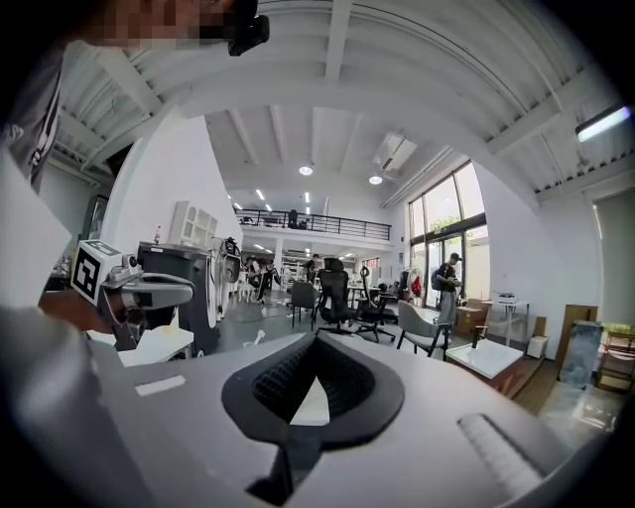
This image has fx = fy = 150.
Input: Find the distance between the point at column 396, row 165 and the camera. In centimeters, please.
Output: It's about 455.9 centimeters away.
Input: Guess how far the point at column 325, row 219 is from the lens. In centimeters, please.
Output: Around 682.0 centimeters.
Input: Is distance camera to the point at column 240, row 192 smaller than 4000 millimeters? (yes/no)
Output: No.
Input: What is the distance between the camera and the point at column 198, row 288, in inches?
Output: It's roughly 44.5 inches from the lens.
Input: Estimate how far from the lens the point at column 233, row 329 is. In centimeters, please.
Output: It's roughly 195.2 centimeters from the lens.
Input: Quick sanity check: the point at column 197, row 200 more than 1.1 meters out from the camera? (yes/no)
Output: Yes.
